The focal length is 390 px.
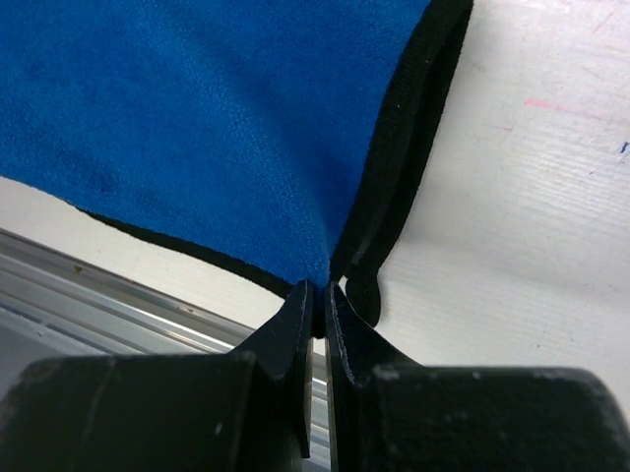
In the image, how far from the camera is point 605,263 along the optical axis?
0.535 ft

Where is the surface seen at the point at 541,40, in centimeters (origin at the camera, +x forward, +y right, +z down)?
(13.5, 7.7, -7.1)

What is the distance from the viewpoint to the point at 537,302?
0.595ft

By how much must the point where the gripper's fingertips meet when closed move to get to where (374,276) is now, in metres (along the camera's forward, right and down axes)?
(0.050, 0.028, 0.000)

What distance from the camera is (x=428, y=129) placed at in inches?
6.26

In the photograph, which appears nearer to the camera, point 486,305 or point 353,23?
point 353,23

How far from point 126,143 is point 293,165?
0.096 metres

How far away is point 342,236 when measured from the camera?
0.565 ft

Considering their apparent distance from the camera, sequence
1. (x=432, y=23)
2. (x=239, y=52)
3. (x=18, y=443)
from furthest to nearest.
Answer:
(x=239, y=52), (x=432, y=23), (x=18, y=443)

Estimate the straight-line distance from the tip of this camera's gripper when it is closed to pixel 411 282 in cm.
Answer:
6.9

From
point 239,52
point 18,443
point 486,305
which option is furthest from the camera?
point 486,305

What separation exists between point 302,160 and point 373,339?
0.318 ft

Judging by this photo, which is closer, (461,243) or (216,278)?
(461,243)

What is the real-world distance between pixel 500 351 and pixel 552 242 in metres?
0.067

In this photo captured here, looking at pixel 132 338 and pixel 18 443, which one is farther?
pixel 132 338

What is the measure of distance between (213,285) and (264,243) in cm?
8.7

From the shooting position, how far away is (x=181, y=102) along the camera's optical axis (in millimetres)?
179

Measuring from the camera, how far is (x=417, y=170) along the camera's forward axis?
16.9cm

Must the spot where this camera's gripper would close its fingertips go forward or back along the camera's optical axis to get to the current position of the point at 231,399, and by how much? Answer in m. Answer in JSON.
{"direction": "back", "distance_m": 0.117}

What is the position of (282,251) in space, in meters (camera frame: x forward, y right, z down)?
(0.171, -0.018, 0.004)

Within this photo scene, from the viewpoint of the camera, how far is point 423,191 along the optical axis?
0.574 ft

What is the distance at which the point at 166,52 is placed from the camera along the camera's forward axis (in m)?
0.168

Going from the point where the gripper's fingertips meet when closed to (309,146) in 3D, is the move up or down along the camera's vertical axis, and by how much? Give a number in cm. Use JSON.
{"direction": "up", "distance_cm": 6.0}

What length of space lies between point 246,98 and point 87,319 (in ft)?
0.824

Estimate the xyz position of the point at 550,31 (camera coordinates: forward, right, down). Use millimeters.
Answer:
(133, 80, -73)

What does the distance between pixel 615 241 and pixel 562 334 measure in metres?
0.053

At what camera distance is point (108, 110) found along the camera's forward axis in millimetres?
193
